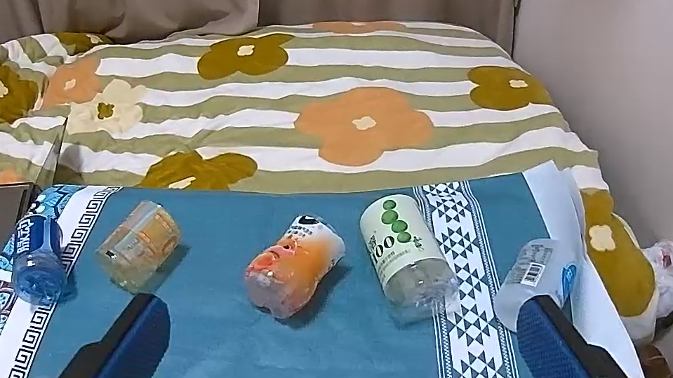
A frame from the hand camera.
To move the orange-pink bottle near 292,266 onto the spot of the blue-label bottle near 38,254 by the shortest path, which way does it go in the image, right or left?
left

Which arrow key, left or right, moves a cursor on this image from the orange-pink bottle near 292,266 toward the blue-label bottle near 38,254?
left

